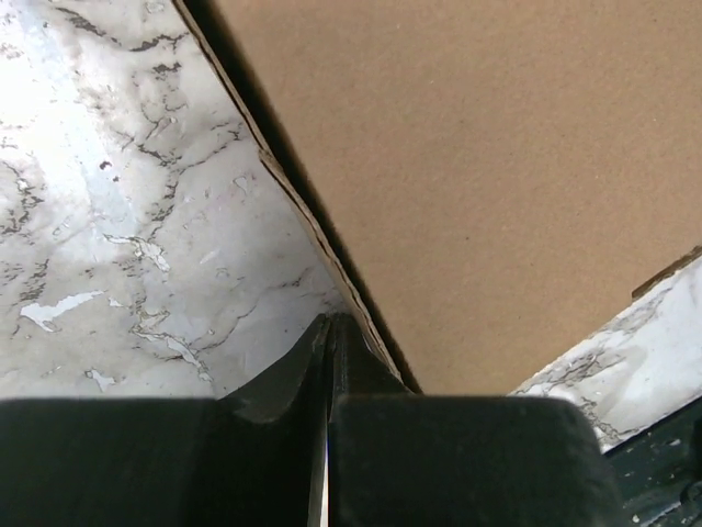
> Is the spot at <19, 388> or the spot at <427, 289> the nearer one?
[A] the spot at <427, 289>
[B] the spot at <19, 388>
[A]
> Measure the spot at <213, 479> to the spot at <78, 112>, straight line.
[A] 4.5 in
[B] 3.0 in
[A]
> Give me the range from the camera to the spot at <149, 361>.
[A] 2.5 in
[B] 0.6 in
[C] 5.3 in
[D] 1.2 in
[C]
> If I drew a straight line from the spot at <498, 100> to the spot at <427, 289>, how long would it be?
[A] 1.6 in
[B] 2.8 in
[A]
> What is the distance between the camera and the spot at <213, 479>?
[A] 0.7 in
[B] 1.3 in
[B]
> I want the depth gap: how far behind the spot at <498, 100> is the spot at <78, 112>?
1.1 in
> What's the distance to the spot at <106, 362> from the camera position?
[A] 5.1 in
[B] 10.4 in
[A]
> distance the spot at <106, 362> and the spot at <19, 388>
[A] 0.9 in
[B] 0.5 in
[C] 0.2 in
[D] 1.8 in
[A]
